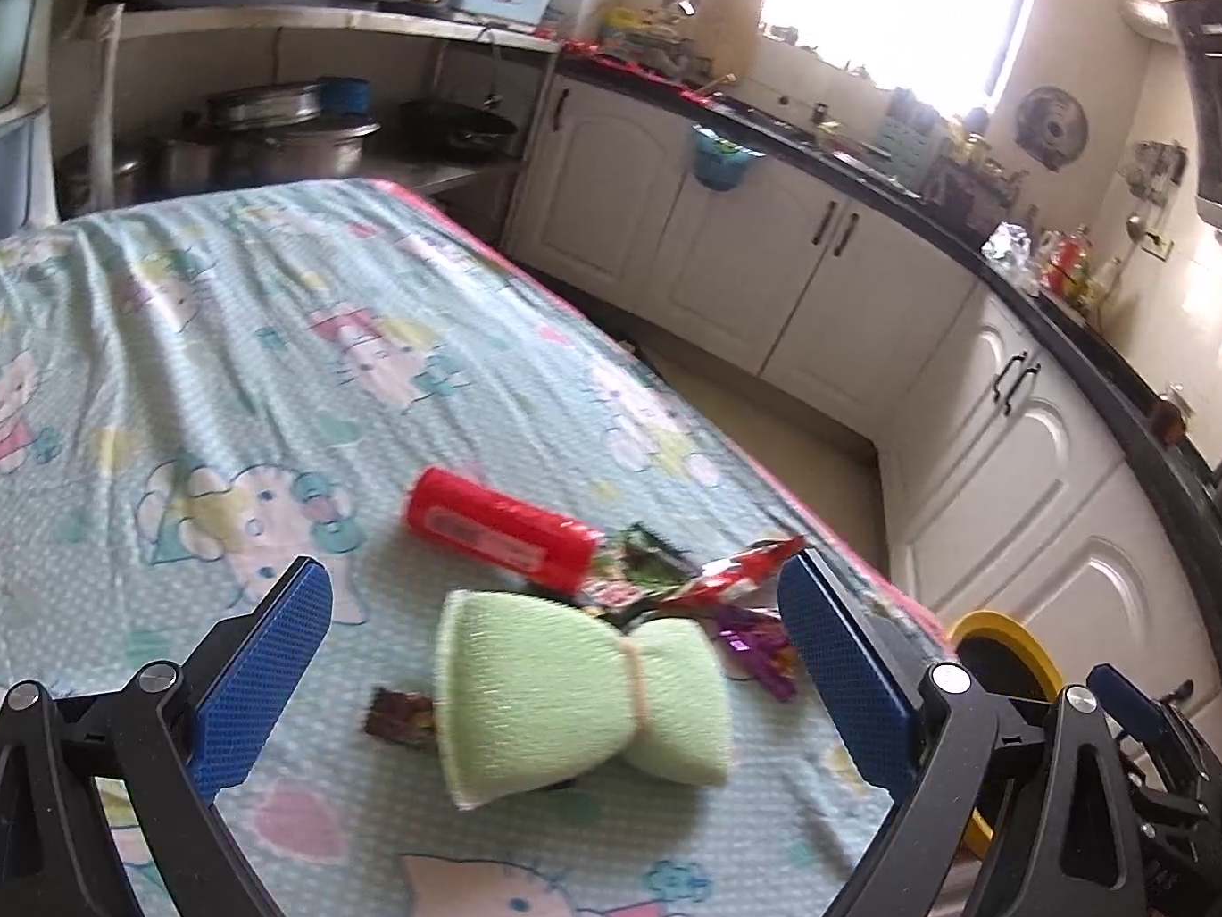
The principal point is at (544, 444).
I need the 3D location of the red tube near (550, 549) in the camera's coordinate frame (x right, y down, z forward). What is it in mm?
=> 1, 61, 244
